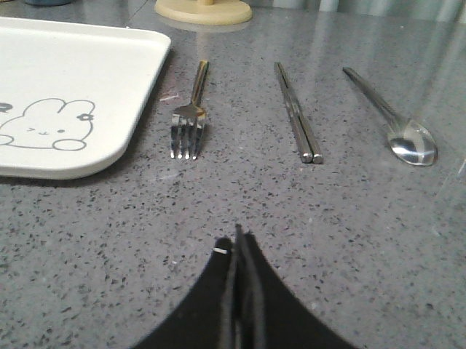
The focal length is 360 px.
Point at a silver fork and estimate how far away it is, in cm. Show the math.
Location: (190, 117)
Edge pixels: (174, 108), (204, 110)
Size in pixels = √((204 − 174)² + (110 − 108)²) = 30 px
Physical size ≈ 2.2 cm
Depth = focal length × physical size ÷ size in pixels = 360 × 2.2 ÷ 30 = 26.4 cm
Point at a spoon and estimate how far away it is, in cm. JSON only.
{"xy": [397, 123], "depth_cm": 29.6}
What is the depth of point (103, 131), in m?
0.25
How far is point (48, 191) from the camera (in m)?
0.20
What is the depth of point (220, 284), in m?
0.08
